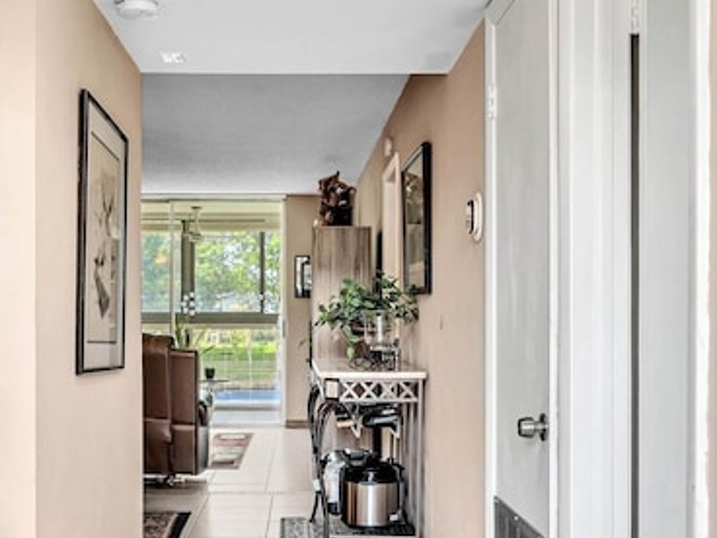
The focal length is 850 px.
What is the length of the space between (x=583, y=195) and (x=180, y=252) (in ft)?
24.6

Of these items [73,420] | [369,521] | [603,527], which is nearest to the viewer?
[603,527]

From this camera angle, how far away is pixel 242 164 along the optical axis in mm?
6891

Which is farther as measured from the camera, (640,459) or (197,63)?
(197,63)

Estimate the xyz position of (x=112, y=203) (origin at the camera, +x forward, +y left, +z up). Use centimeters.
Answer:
(280, 81, 21)

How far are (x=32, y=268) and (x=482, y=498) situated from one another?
5.37 ft

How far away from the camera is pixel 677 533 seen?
6.40 feet

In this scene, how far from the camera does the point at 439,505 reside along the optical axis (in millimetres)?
3620

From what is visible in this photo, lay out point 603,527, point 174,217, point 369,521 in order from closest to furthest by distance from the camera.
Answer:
point 603,527 < point 369,521 < point 174,217

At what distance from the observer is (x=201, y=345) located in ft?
29.8

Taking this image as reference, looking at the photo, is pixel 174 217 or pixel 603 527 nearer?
pixel 603 527

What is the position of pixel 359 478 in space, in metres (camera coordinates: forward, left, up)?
(4.12, 0.00, -1.02)

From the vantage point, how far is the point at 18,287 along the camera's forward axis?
2.01 metres

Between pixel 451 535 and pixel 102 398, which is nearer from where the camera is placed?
pixel 102 398

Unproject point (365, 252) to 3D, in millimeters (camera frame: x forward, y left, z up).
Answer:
(6369, -46, 118)

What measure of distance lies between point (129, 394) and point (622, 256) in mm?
1866

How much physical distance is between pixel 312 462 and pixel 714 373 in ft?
18.2

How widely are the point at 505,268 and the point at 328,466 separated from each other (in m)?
2.19

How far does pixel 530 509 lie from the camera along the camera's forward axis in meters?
2.25

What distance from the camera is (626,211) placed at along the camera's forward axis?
2.00 meters

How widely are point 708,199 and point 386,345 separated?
324 cm

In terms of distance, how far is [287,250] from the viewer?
8891mm

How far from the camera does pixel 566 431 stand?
1.98m
